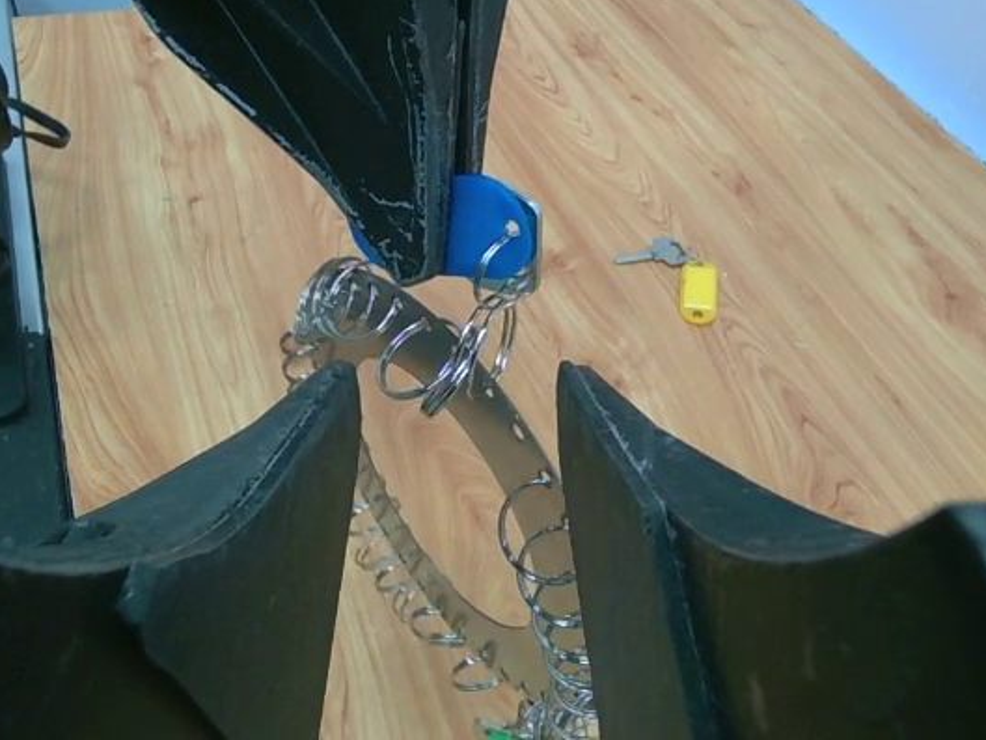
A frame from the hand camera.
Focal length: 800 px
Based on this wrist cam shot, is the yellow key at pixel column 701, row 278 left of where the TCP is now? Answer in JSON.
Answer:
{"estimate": false}
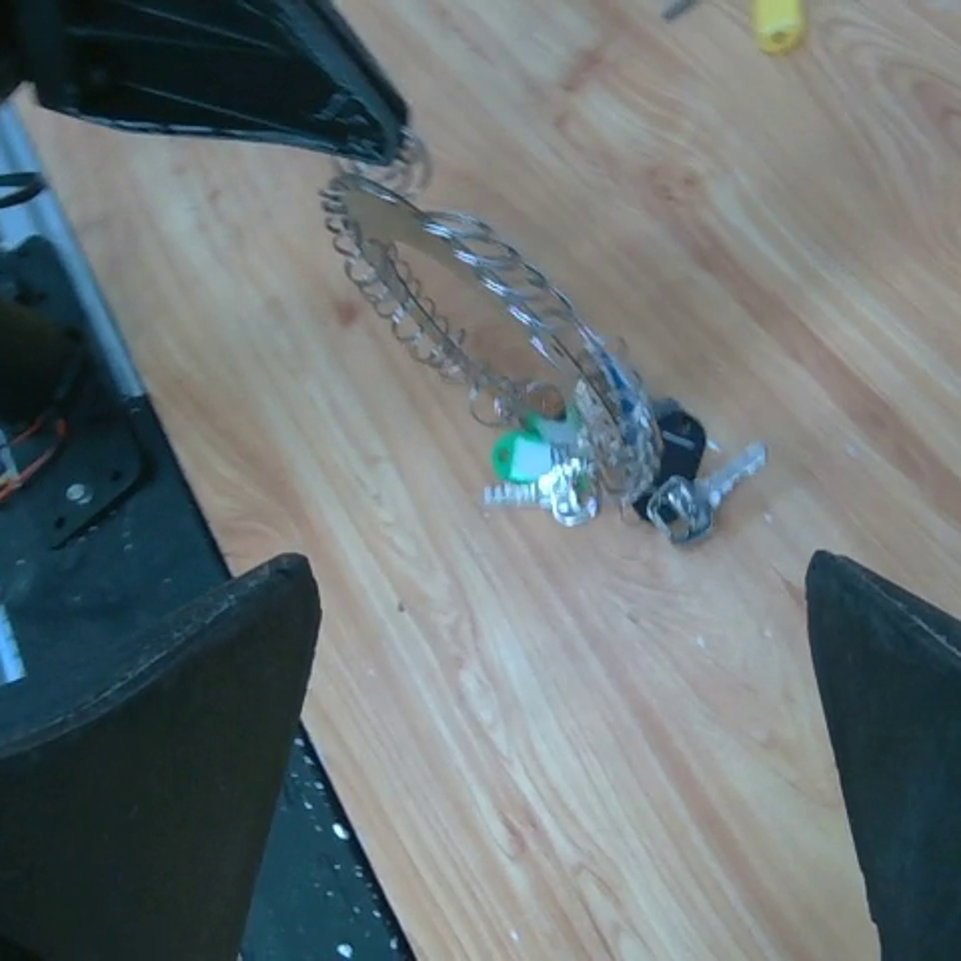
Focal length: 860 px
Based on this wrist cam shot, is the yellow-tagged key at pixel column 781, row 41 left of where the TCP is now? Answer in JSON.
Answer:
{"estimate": false}
